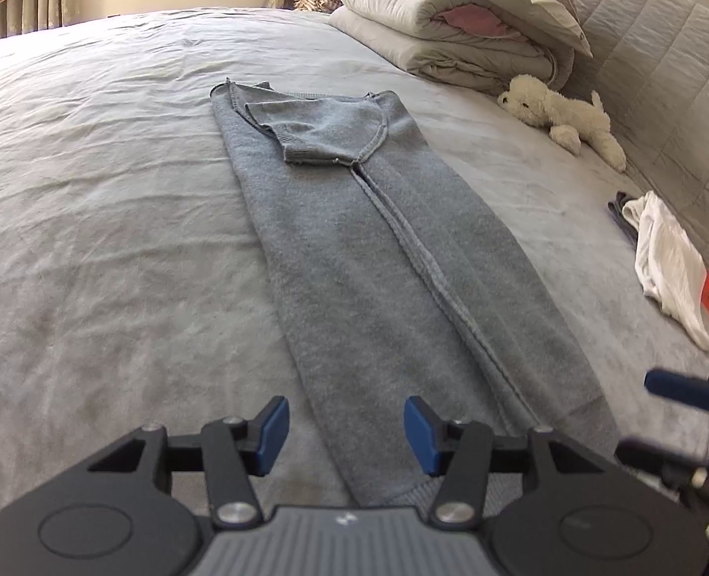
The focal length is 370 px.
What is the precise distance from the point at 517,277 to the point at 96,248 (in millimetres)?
321

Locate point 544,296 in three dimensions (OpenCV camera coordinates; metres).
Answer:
(0.157, 0.005, 0.280)

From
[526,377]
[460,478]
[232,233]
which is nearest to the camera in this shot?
[460,478]

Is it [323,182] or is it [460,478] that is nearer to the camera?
[460,478]

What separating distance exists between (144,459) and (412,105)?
23.52 inches

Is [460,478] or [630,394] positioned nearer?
[460,478]

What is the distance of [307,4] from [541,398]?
81.51 inches

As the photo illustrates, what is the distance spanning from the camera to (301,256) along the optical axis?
0.759ft

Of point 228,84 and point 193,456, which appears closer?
point 193,456

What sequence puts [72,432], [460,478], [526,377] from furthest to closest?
[526,377] > [72,432] > [460,478]

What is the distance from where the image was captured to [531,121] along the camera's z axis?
0.666m

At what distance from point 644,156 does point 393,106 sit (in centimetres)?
69.6

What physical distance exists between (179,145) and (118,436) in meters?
0.281

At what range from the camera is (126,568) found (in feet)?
0.119

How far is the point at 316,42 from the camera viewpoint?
0.766 m

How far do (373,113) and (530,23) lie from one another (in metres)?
0.584

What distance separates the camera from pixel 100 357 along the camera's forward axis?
0.165 metres

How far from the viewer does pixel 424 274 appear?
0.258 meters

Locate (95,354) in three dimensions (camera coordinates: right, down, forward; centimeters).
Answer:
(-14.1, 3.3, 16.5)

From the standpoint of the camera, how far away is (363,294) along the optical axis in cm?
22.9

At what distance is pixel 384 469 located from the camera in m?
0.160

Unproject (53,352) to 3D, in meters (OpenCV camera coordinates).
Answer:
(-0.170, 0.032, 0.157)

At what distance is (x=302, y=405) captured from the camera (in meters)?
0.179
